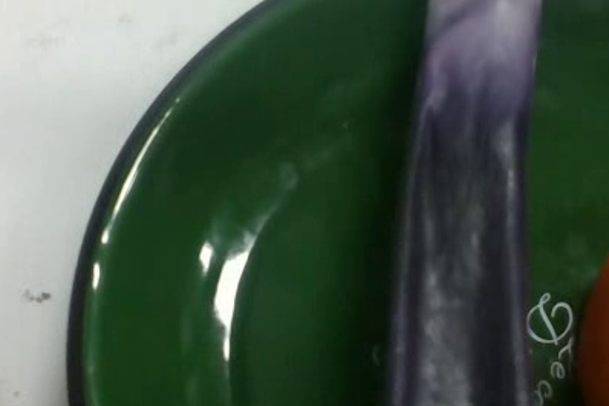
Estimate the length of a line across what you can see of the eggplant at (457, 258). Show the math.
Actual span: about 2.8 cm
Opposite edges: (396, 258), (523, 258)
Span in the image = 523 - 396 = 127 px
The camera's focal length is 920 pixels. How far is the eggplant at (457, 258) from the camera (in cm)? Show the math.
Depth = focal length * actual span / span in the image = 920 * 2.8 / 127 = 20.3 cm
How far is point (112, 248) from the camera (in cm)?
22.7
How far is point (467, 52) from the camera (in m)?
0.23
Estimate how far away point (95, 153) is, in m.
0.27
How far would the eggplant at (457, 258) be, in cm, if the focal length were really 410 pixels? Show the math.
Depth = focal length * actual span / span in the image = 410 * 2.8 / 127 = 9.0 cm
